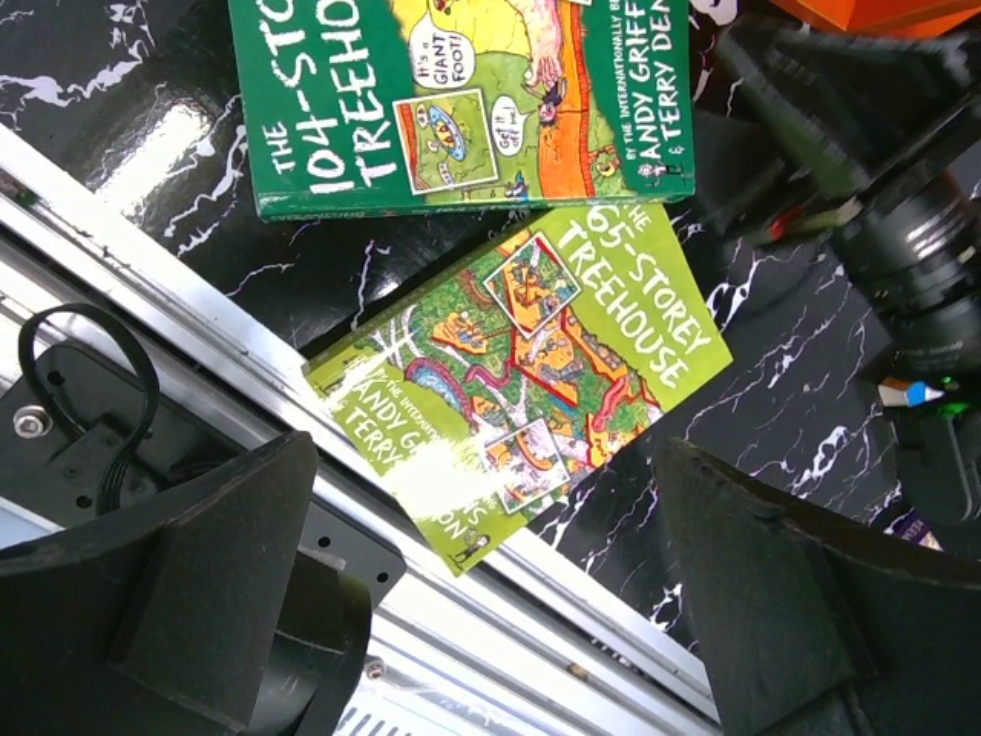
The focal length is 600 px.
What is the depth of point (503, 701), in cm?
39.1
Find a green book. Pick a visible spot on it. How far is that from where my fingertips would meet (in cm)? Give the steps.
Where the fingertips would meet: pixel (485, 451), depth ≈ 14.9 cm
Green book: pixel (509, 376), depth ≈ 30.2 cm
Forward = object depth − fingertip depth = 30.2 − 14.9 = 15.3 cm
Right of the fingertips ≈ 1.0 cm
Down from the fingertips ≈ -1.8 cm
Total distance = √(forward² + right² + down²) = √(15.3² + 1.0² + (-1.8)²) = 15.4 cm
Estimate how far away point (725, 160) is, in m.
0.322
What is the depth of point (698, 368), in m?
0.336
